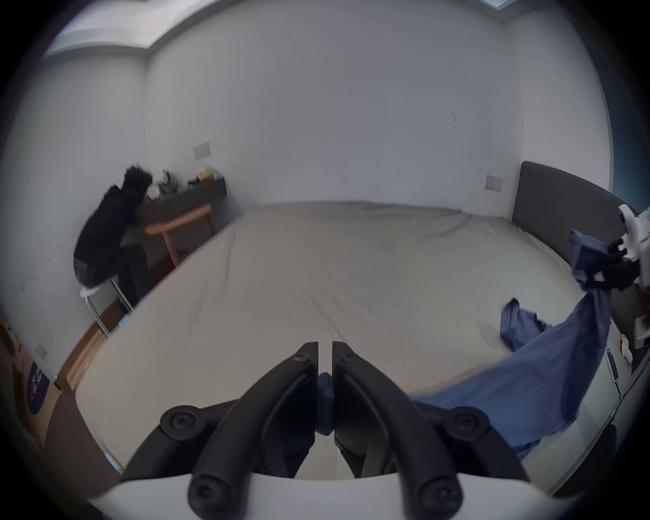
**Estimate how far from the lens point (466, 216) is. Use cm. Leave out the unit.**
103.8

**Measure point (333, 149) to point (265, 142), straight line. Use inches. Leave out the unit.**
18.3

